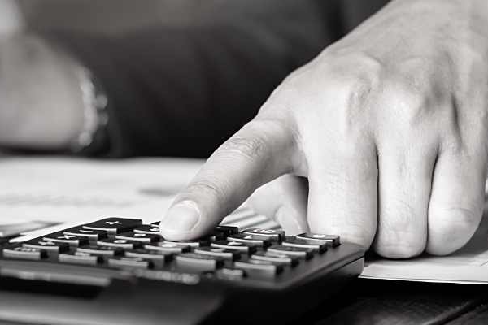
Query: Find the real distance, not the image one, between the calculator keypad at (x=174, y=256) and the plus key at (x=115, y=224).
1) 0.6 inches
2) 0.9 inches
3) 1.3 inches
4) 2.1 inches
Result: 4
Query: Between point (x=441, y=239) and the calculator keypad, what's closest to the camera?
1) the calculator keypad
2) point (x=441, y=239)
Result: 1
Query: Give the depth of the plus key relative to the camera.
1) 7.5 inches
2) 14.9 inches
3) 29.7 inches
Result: 2
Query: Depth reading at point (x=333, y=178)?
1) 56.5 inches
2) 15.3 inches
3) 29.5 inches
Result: 2
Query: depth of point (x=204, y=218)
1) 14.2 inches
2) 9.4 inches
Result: 1
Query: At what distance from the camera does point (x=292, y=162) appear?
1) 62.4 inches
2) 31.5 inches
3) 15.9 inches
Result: 3
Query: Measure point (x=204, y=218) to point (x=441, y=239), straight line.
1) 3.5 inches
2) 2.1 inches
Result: 1
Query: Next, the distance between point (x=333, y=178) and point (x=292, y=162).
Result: 0.8 inches.
